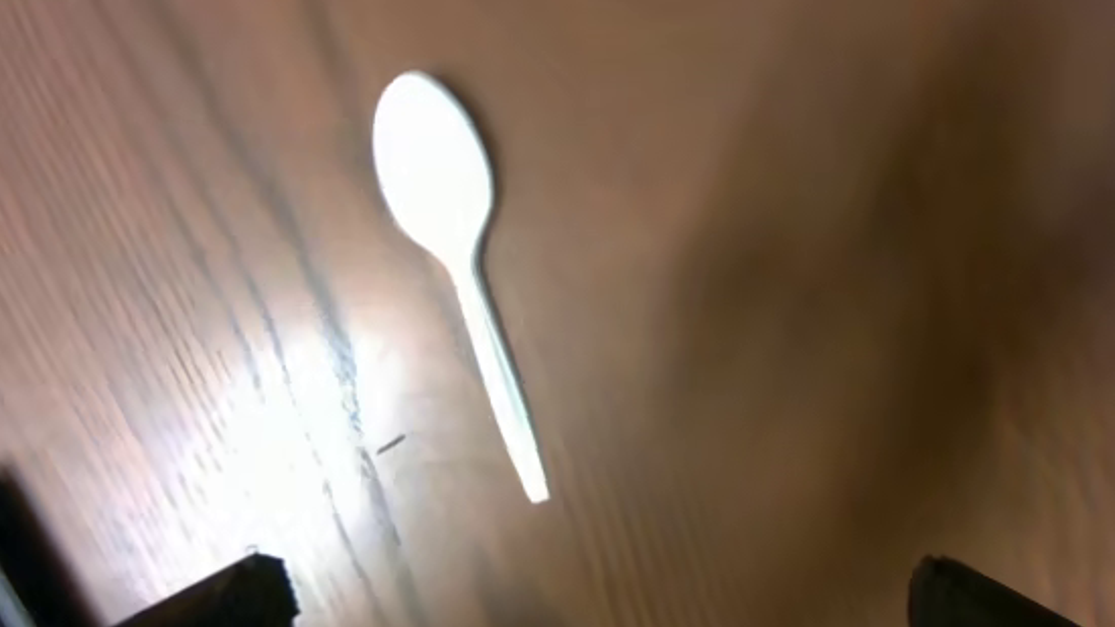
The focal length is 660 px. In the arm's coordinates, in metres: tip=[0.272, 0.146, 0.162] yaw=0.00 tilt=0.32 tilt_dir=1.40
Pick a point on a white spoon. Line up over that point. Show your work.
White spoon: at (428, 149)
Spot straight below the gripper: (567, 383)
Offset right in the image ≈ -0.052 m
Offset up in the image ≈ 0.090 m
Image right, in the arm's axes = (cos(yaw), sin(yaw)) = (cos(0.00), sin(0.00)) = (1.000, 0.000)
Image up, in the arm's axes = (-sin(yaw), cos(yaw)) = (0.000, 1.000)
Move = offset right × image right + offset up × image up = -0.052 × (1.000, 0.000) + 0.090 × (0.000, 1.000) = (-0.052, 0.090) m
New position = tip + move = (0.272, 0.146) + (-0.052, 0.090) = (0.220, 0.236) m
Length of the move = √((-0.052)² + 0.090²) = 0.104 m
Lined up to begin with (within 0.02 m)? 0.104 ≥ 0.02, so no
